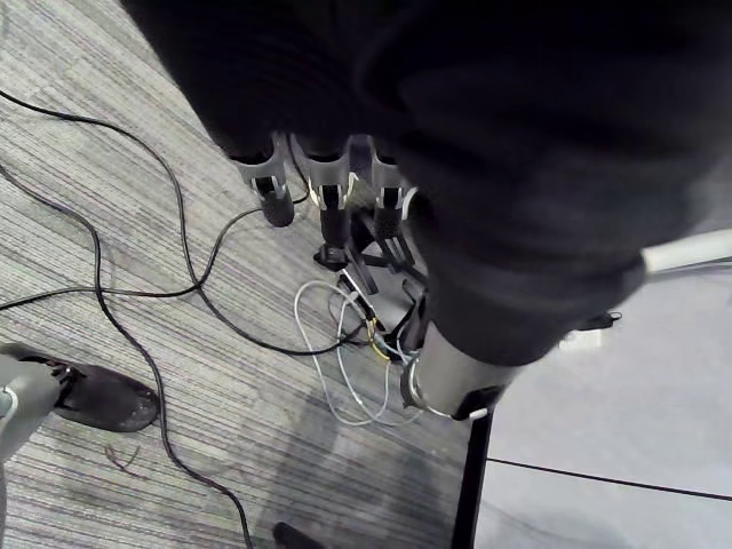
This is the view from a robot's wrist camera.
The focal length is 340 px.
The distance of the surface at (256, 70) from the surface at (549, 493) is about 31 inches.
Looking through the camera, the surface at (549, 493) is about 25 inches away.
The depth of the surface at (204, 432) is 19 inches.
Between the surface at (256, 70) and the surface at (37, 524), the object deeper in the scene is the surface at (37, 524).
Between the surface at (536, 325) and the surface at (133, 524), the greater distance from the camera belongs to the surface at (133, 524).
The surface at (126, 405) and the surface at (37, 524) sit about 6 inches from each other.
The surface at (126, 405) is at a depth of 17 inches.
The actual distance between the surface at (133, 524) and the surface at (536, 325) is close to 22 inches.
